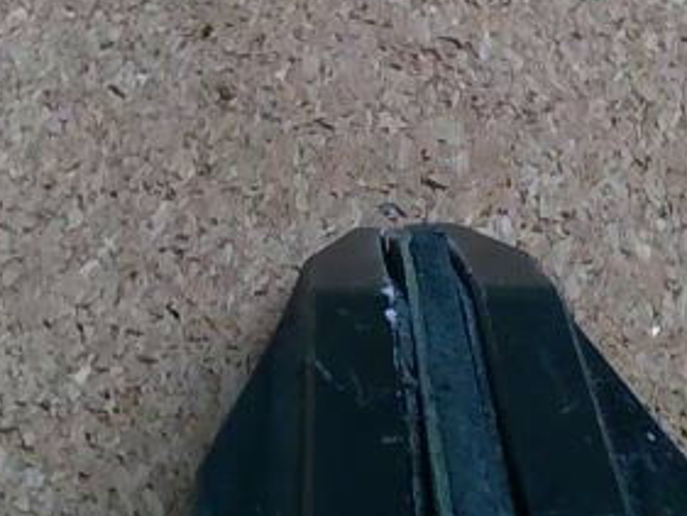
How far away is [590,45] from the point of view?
115mm

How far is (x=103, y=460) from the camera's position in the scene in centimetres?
10.1

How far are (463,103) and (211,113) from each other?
1.18 inches

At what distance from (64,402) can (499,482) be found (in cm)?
5.5

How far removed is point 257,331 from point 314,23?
4.0 centimetres

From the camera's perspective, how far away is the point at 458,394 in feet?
0.228

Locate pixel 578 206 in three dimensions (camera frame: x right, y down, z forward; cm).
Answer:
(2.6, -0.6, 10.9)

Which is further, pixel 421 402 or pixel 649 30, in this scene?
pixel 649 30

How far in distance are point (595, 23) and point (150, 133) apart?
56 mm

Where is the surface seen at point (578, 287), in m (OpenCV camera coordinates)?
(0.025, 0.003, 0.106)

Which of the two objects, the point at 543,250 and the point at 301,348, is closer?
the point at 301,348

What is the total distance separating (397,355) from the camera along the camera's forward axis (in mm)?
71

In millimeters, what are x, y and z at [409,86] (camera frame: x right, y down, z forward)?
(8, -21, 114)

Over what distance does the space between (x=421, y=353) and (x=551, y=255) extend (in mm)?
39

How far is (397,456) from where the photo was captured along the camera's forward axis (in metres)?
0.064

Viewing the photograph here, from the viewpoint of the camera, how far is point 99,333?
0.105m

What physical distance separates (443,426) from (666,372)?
1.73 inches

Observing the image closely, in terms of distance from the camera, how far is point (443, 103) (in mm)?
113

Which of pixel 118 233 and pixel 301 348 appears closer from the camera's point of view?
pixel 301 348

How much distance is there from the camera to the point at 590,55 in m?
0.115

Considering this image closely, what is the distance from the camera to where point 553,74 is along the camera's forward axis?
114 mm
